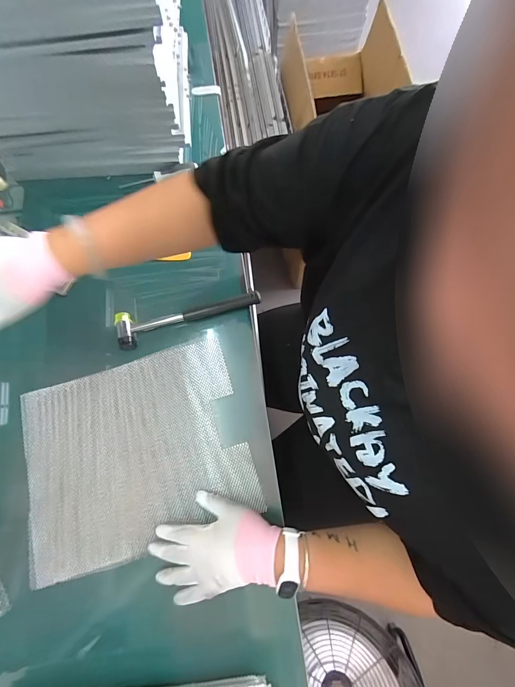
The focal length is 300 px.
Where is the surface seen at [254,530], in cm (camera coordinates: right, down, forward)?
(-0.3, 23.3, 37.8)

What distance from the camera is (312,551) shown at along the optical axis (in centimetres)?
36.5

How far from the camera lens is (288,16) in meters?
1.109

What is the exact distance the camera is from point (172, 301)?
40.36 inches

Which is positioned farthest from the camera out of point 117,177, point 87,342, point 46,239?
point 87,342

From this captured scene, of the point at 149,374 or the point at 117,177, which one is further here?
the point at 117,177

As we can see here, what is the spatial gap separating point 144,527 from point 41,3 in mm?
658

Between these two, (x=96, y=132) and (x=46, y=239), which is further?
(x=96, y=132)

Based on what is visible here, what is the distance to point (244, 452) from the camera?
460 millimetres

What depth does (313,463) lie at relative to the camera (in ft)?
2.355

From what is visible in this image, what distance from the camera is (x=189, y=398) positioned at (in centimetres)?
47.8

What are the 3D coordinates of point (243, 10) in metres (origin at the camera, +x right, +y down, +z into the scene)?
(-0.042, -1.009, 0.918)

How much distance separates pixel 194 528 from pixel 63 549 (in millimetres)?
194

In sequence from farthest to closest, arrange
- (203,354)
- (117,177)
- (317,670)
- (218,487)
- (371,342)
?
1. (317,670)
2. (117,177)
3. (203,354)
4. (218,487)
5. (371,342)

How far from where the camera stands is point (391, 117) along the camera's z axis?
216 millimetres

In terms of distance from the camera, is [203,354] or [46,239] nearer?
[46,239]

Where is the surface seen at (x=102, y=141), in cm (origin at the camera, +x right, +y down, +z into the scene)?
(-27.8, -36.2, 54.4)

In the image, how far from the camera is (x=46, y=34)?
37.2cm

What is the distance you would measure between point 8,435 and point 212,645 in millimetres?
529

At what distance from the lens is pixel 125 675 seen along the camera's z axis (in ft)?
1.372

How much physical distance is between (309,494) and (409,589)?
1.169ft

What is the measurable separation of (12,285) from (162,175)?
36.5 cm

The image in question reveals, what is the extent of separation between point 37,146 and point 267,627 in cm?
91.5
